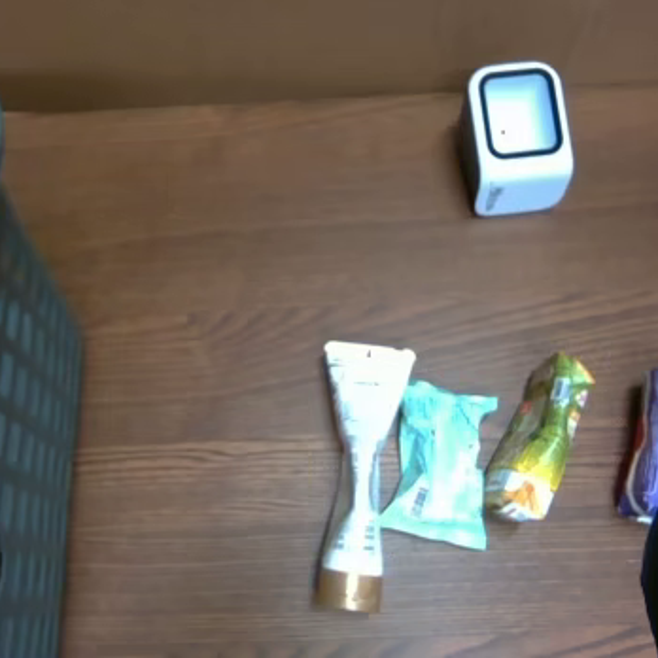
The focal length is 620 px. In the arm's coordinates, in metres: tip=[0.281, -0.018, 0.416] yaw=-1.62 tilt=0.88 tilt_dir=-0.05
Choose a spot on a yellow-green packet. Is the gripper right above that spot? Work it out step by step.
Yellow-green packet: at (524, 469)
Spot straight below the gripper: (302, 582)
Offset right in the picture ≈ 0.166 m
Offset up in the picture ≈ 0.079 m
Picture right, in the arm's axes = (cos(yaw), sin(yaw)) = (cos(-1.62), sin(-1.62)) = (-0.049, -0.999)
Picture up, in the arm's axes = (-sin(yaw), cos(yaw)) = (0.999, -0.049)
Move = offset right × picture right + offset up × picture up = 0.166 × (-0.049, -0.999) + 0.079 × (0.999, -0.049) = (0.071, -0.170) m
New position = tip + move = (0.281, -0.018) + (0.071, -0.170) = (0.352, -0.188) m
Distance to move = √(0.071² + (-0.170)²) = 0.184 m
Lined up (within 0.02 m)? 0.184 ≥ 0.02, so no
